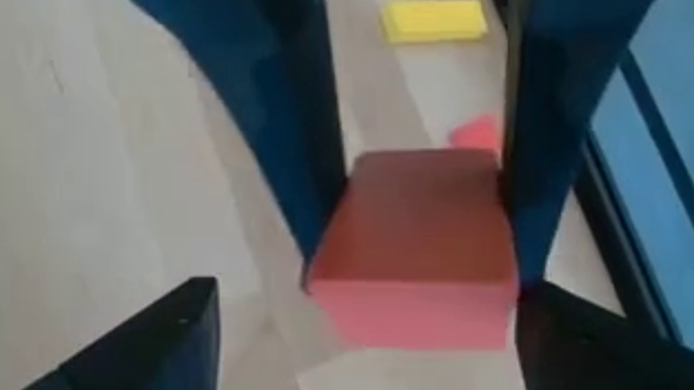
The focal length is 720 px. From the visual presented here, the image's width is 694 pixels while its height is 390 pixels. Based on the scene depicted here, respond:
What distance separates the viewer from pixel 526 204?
12.8 cm

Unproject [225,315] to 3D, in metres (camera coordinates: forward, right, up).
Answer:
(0.374, -0.064, -0.063)

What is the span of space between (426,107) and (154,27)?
0.182 m

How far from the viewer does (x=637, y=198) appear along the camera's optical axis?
175.5 centimetres

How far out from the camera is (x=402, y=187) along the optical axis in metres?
0.139

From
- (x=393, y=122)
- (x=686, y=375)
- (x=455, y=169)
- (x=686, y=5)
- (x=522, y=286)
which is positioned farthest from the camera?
(x=686, y=5)

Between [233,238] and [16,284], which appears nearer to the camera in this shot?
[16,284]

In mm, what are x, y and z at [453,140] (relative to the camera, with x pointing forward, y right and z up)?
(475, 68, 35)

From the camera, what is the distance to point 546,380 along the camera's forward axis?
97mm

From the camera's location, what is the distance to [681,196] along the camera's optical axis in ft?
5.995

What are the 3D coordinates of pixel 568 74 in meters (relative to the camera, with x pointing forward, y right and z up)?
(0.112, 0.033, 0.018)

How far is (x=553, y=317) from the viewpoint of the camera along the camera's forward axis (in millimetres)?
95

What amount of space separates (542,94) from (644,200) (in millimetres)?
1781

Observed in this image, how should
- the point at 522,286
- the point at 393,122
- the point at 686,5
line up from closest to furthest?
the point at 522,286
the point at 393,122
the point at 686,5

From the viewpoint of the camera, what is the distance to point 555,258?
48.7cm

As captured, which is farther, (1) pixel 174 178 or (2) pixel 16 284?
(1) pixel 174 178

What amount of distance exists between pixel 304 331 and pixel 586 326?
31.0 cm

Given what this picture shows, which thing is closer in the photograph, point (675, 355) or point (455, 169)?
point (675, 355)

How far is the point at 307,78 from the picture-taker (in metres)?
0.127

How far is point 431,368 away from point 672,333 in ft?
0.594

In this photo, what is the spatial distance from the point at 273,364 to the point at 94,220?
0.120 m

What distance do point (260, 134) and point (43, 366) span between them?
257 millimetres

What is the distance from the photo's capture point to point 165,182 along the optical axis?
38.3 cm
